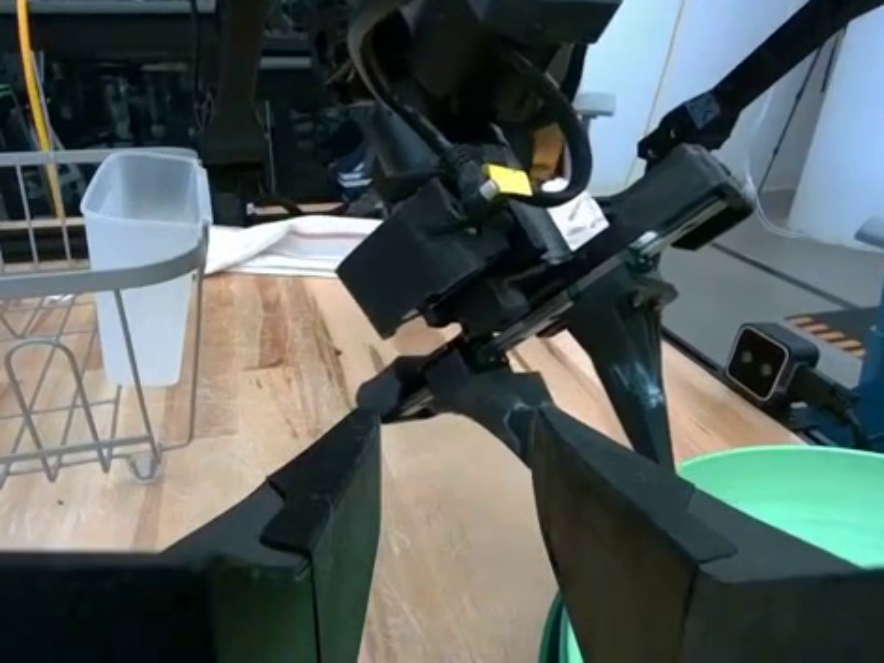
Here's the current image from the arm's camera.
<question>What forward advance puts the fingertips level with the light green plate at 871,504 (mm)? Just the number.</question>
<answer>132</answer>
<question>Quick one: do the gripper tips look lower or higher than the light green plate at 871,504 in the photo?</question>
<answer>higher</answer>
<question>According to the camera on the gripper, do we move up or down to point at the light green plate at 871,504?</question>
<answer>down</answer>
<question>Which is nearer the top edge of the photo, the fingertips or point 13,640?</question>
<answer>the fingertips</answer>
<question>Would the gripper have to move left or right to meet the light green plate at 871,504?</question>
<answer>right</answer>
